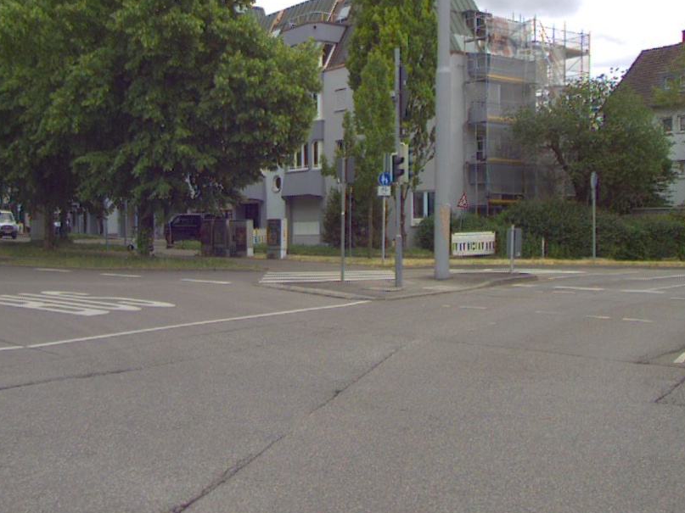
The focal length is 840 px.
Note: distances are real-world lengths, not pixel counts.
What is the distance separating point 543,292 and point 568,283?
8.36 feet

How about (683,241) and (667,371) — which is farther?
(683,241)

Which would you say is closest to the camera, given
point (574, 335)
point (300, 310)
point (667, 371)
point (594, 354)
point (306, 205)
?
point (667, 371)

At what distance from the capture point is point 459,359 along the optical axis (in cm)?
965

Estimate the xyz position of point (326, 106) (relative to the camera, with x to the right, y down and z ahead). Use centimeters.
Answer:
(-103, -810, 4718)

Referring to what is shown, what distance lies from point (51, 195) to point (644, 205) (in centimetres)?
3178

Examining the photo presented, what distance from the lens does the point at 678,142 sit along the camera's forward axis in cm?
5747

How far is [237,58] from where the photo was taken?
76.0 ft

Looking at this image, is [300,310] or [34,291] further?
[34,291]

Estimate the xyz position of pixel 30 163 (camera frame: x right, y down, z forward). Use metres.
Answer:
(-11.06, -3.19, 28.37)

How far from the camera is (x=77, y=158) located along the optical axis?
23837 millimetres

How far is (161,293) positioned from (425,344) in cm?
721

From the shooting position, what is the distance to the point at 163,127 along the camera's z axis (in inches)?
956

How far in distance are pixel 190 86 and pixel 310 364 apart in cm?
1708

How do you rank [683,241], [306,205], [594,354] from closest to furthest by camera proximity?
1. [594,354]
2. [683,241]
3. [306,205]

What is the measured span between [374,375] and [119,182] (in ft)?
61.2

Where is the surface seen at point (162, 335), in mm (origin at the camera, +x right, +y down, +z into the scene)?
(-2407, 1017, 10946)

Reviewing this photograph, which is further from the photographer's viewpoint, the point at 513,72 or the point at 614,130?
the point at 513,72

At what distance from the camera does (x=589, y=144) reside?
4149cm

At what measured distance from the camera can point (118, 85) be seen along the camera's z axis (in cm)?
2930

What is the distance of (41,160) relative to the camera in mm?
27897

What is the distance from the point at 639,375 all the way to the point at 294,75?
16.8m

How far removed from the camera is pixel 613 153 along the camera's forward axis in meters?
39.5
